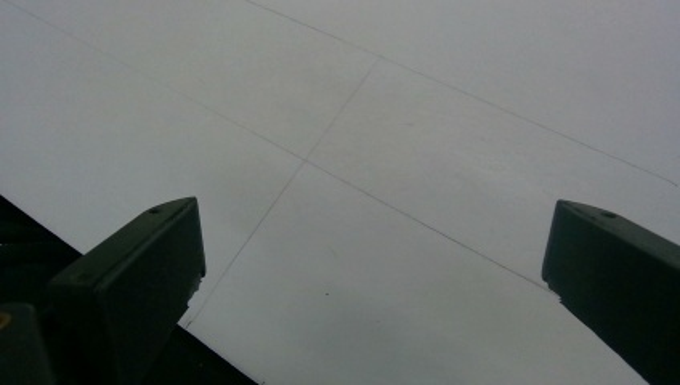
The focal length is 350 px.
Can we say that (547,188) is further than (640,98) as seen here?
No

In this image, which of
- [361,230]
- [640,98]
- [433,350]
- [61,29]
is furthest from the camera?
[61,29]

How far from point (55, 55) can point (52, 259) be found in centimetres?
15.1

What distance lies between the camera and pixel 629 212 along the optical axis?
190 millimetres

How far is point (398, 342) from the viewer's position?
0.549ft

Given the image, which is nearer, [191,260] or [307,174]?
[191,260]

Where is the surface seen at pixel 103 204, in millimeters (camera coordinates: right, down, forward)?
(-135, 7, 199)

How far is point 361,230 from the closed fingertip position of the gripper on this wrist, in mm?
78

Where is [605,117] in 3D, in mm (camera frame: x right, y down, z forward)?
(165, -46, 214)

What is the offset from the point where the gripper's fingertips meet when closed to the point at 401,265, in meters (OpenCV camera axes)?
(0.024, 0.032, 0.069)

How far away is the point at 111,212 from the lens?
197 mm

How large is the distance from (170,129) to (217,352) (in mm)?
135

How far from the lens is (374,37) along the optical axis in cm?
24.4

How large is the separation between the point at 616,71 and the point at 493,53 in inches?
3.15

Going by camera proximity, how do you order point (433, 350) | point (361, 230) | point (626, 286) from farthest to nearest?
point (361, 230)
point (433, 350)
point (626, 286)

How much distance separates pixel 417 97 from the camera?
22.3cm

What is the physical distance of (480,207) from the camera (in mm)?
193

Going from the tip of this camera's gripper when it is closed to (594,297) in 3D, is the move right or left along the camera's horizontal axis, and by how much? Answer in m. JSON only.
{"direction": "right", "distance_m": 0.048}

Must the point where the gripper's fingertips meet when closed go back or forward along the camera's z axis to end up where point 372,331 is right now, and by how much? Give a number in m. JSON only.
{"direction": "forward", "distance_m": 0.057}

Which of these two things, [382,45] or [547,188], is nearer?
[547,188]

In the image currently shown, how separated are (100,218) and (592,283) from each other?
225 mm

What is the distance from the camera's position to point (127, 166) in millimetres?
208

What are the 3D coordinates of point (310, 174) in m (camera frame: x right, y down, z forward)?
(-0.017, -0.010, 0.203)

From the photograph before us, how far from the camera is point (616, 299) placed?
2.82 inches

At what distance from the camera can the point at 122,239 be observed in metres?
0.070

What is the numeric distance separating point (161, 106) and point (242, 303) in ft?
0.456

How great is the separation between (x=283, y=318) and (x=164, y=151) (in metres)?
0.124
